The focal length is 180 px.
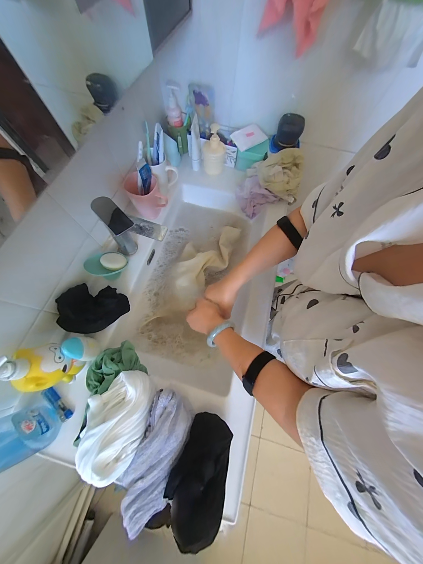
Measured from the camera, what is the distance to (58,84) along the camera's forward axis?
66.5 cm

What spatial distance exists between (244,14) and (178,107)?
26.0 centimetres

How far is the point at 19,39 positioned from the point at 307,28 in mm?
841

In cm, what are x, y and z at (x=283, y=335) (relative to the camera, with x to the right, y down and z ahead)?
(11.8, 8.7, 29.0)

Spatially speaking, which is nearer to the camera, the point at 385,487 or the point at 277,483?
the point at 385,487

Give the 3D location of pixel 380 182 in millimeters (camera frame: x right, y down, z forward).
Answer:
(186, -109, 196)

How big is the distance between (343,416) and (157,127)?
678 mm

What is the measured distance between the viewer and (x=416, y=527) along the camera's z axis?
0.373ft

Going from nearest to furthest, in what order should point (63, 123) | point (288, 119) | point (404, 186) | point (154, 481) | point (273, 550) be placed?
point (404, 186) → point (154, 481) → point (288, 119) → point (63, 123) → point (273, 550)

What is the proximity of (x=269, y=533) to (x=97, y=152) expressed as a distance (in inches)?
74.96

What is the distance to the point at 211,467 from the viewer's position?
0.303 meters

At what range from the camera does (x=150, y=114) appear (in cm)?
60.7

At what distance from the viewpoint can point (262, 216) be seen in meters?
0.648

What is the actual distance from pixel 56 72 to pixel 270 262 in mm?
998

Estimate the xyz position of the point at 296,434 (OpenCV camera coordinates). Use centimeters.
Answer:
(10.9, 19.5, 22.8)

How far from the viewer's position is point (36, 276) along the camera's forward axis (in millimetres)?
377

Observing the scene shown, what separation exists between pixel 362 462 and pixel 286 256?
1.031 feet

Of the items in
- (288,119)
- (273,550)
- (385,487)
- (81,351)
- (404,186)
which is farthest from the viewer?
(273,550)

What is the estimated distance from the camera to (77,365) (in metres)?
0.385

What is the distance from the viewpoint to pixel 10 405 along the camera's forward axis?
37.3 cm

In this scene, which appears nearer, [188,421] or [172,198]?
[188,421]

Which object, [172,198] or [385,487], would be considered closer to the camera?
[385,487]

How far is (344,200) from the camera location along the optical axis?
0.756 ft
